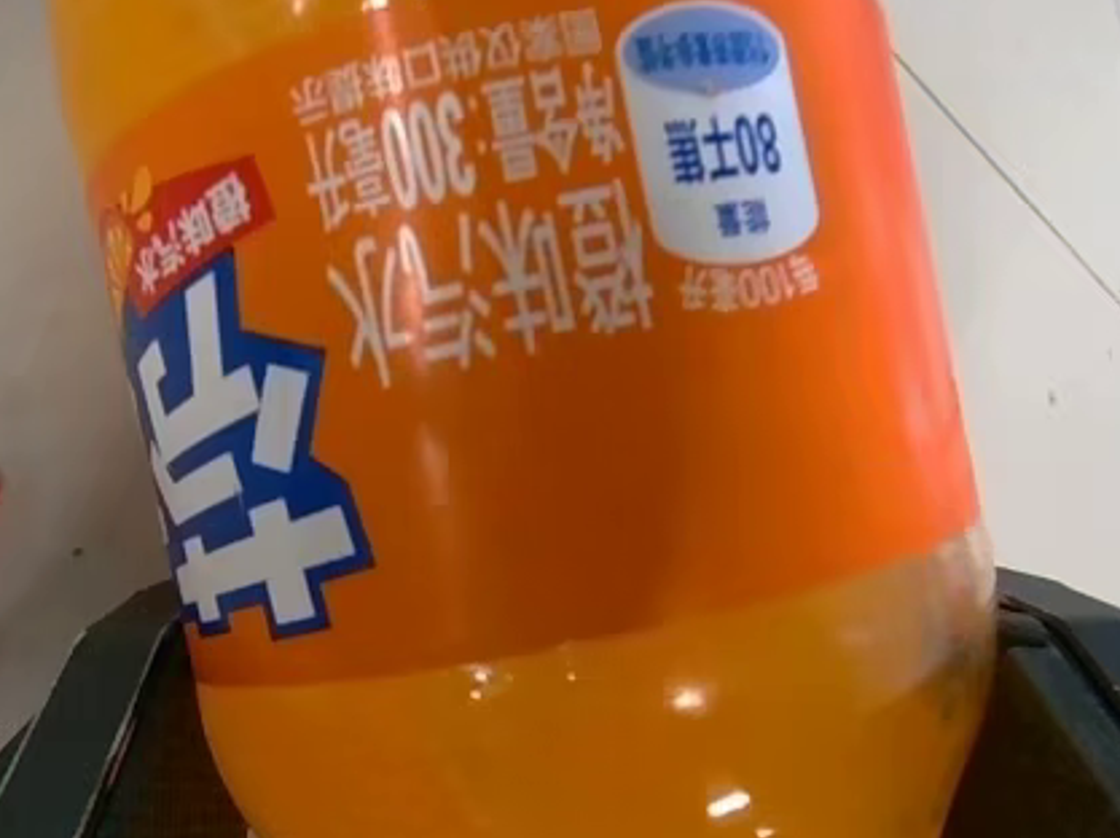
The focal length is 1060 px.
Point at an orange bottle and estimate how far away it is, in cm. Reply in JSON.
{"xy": [546, 398], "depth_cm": 6.2}
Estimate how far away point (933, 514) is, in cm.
6.9
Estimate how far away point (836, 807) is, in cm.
6.7
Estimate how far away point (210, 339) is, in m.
0.066
